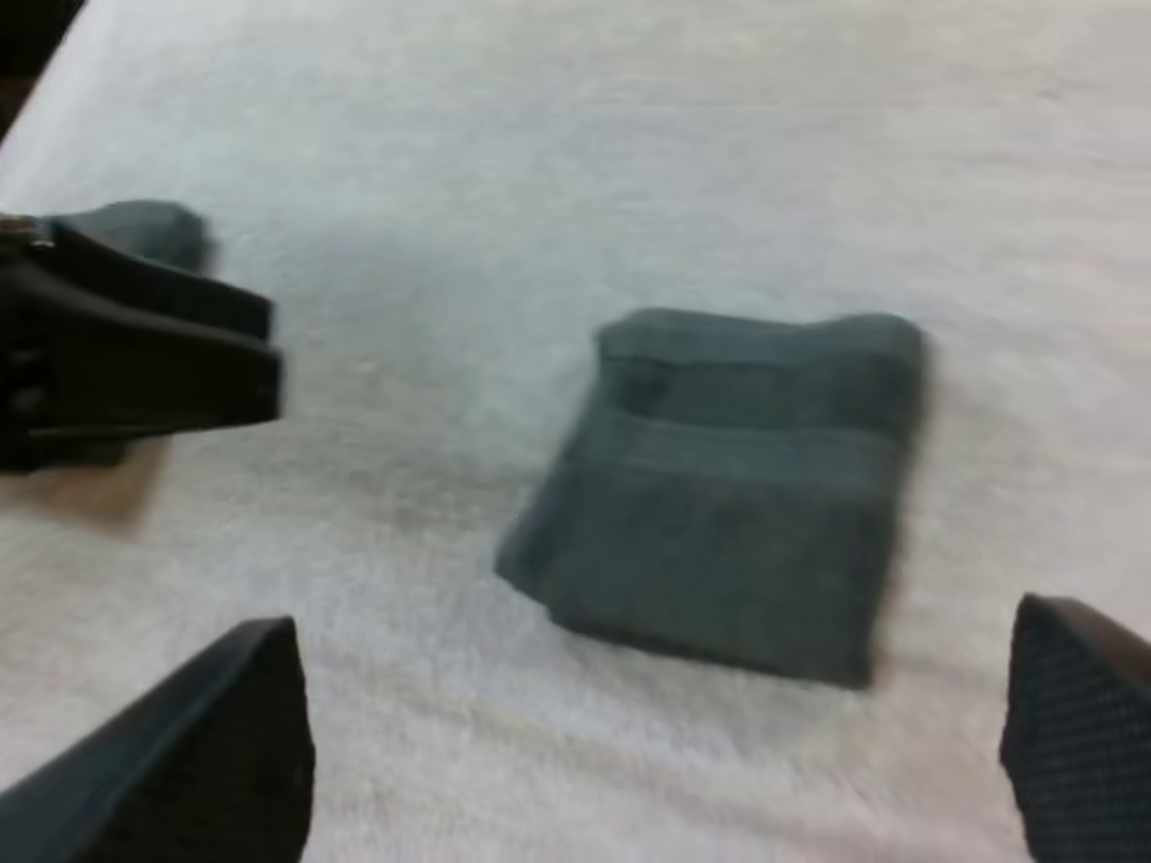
[INFO] the towel width across (centimetres): 15
[INFO] the towel distance from viewpoint (centimetres): 45
